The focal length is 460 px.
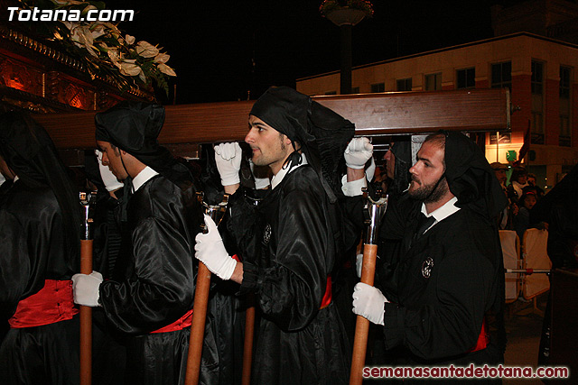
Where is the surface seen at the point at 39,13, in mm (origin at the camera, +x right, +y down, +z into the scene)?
(-1583, -1133, 2916)

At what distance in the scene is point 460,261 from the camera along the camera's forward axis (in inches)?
82.6

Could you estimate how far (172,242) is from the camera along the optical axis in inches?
88.3

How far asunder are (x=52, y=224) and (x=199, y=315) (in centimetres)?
107

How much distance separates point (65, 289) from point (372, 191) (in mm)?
1879

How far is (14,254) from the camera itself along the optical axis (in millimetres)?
2396

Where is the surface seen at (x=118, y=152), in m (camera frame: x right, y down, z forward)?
(-0.91, -0.21, 2.45)

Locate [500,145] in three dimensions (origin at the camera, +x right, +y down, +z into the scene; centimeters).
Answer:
(863, -191, 1875)

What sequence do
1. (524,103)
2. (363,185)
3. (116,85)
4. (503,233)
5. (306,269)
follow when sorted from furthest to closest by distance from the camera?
(524,103), (503,233), (116,85), (363,185), (306,269)

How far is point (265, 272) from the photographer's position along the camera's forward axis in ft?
6.72

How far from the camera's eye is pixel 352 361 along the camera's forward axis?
6.75 feet

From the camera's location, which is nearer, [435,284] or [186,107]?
[435,284]

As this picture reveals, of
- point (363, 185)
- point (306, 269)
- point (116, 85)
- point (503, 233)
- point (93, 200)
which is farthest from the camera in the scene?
point (503, 233)

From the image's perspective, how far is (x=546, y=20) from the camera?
2064 centimetres

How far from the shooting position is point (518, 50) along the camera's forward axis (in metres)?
18.1

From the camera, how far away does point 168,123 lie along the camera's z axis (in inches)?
101

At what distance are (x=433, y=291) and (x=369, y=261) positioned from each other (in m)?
0.35

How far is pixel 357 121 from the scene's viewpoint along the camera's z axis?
2.42m

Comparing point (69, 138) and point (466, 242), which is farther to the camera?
point (69, 138)

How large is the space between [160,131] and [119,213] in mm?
581

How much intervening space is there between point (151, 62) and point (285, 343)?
233 cm

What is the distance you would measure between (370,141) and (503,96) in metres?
0.73

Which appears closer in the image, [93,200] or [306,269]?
[306,269]
